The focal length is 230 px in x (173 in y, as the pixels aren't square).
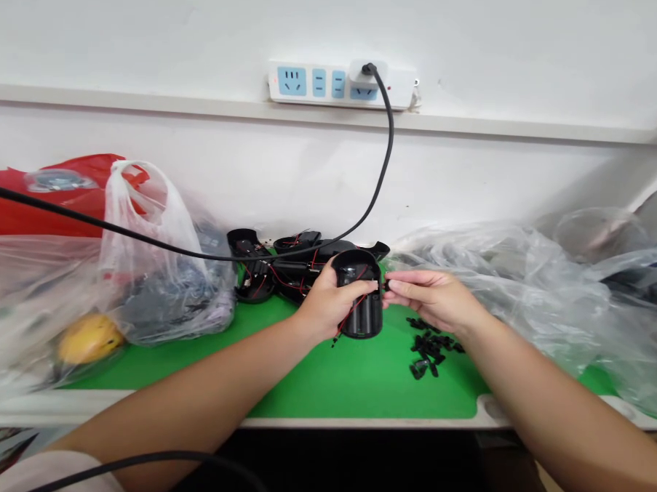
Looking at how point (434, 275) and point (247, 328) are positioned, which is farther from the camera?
point (247, 328)

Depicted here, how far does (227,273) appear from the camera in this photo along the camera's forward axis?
384mm

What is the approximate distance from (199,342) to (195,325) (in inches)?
2.28

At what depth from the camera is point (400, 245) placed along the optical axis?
50.2 cm

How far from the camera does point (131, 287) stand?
29.6cm

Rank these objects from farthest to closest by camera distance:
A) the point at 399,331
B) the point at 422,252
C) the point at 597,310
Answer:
the point at 422,252 > the point at 399,331 > the point at 597,310

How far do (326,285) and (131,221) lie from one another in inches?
9.53

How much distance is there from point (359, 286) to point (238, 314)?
229 mm

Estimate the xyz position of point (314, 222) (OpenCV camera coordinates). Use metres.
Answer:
(-0.029, -0.067, 0.504)

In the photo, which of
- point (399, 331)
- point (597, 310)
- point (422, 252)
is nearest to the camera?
point (597, 310)

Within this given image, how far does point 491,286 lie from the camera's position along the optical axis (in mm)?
283

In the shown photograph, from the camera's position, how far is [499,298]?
0.28 meters

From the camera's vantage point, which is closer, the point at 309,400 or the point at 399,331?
the point at 309,400

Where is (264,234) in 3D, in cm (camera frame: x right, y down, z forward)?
(-14.3, -3.6, 53.7)

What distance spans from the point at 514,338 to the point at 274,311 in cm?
33.4

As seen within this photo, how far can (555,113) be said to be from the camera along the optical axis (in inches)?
12.01

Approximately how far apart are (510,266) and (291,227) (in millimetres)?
459

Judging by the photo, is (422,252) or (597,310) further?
(422,252)

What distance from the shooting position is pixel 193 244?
0.967ft

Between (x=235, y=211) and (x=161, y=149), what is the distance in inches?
6.70

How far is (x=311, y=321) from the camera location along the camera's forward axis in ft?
0.84

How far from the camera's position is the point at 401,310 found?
15.05 inches

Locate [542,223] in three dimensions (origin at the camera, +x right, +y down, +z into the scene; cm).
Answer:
(45.8, -6.4, 44.9)
